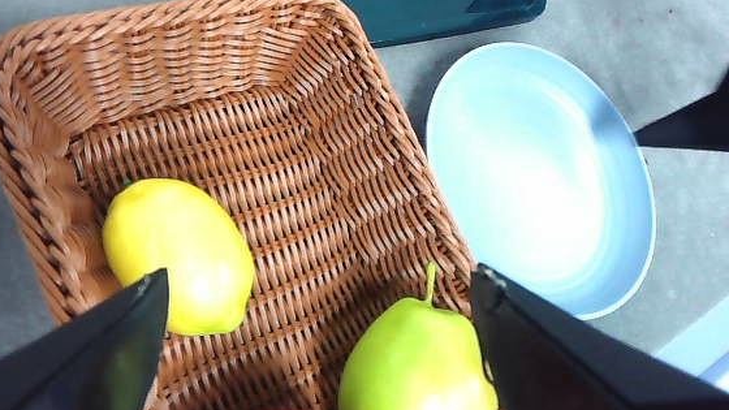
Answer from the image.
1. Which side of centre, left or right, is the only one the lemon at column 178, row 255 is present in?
Left
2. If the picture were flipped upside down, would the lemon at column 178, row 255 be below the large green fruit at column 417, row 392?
Yes
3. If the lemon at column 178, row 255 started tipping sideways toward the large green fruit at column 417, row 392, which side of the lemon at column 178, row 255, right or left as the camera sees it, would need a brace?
Right
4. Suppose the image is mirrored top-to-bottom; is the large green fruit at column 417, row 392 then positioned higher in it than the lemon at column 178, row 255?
Yes
